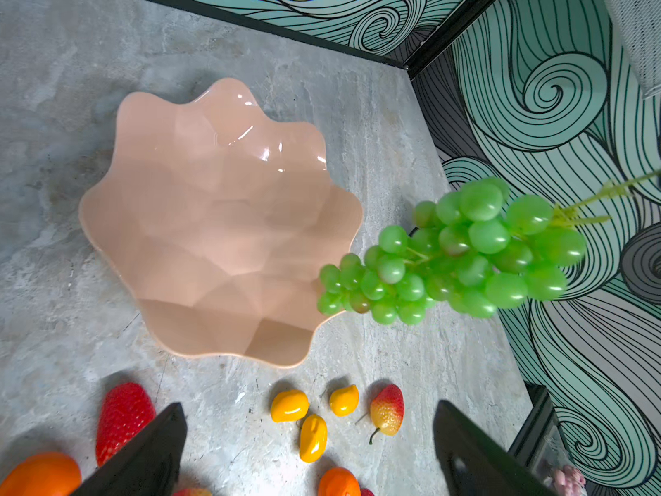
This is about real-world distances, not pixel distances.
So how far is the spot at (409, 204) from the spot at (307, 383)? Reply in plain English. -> Somewhere around 32.9 cm.
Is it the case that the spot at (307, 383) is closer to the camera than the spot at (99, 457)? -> No.
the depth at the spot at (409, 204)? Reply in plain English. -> That's 49.7 cm.
